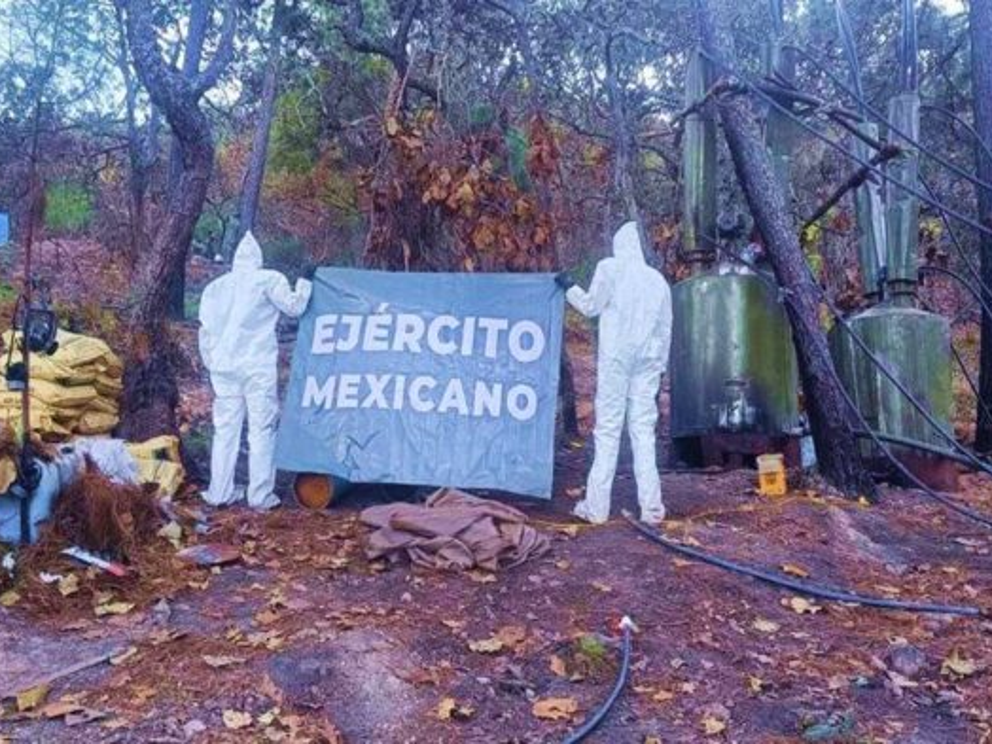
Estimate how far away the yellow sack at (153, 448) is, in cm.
667.6
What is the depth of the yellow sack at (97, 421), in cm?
717.2
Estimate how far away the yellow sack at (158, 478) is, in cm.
638.7
